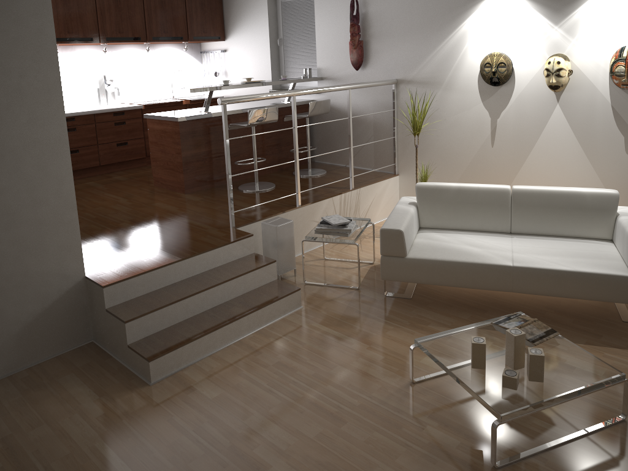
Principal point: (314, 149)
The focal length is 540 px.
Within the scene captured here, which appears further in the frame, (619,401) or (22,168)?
(22,168)

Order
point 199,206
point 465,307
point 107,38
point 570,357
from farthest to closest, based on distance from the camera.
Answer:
point 107,38 → point 199,206 → point 465,307 → point 570,357

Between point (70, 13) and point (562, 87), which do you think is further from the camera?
point (70, 13)

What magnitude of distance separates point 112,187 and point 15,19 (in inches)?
122

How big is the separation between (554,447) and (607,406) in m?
0.46

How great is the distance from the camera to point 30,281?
3.24 meters

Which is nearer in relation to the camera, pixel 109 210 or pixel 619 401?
pixel 619 401

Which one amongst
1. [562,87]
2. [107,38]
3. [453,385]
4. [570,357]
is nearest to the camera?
[570,357]

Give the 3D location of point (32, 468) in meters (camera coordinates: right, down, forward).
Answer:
(-1.28, 1.46, 2.45)

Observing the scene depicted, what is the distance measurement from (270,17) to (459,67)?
2.85 m

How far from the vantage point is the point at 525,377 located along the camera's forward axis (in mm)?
2553

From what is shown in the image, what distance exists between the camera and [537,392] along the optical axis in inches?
96.0

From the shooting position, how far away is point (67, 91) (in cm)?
679

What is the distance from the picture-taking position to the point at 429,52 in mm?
5445

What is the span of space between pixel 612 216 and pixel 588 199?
0.19 m

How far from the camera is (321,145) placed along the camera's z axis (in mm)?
6714

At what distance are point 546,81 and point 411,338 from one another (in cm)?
255

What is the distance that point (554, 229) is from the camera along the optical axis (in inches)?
157

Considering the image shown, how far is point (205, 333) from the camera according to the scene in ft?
10.8

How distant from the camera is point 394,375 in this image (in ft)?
9.94

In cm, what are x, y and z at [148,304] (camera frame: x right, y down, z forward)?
(-104, 97, 337)

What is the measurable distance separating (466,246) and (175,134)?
306 cm

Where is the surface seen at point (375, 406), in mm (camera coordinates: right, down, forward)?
(316, 1328, 2779)
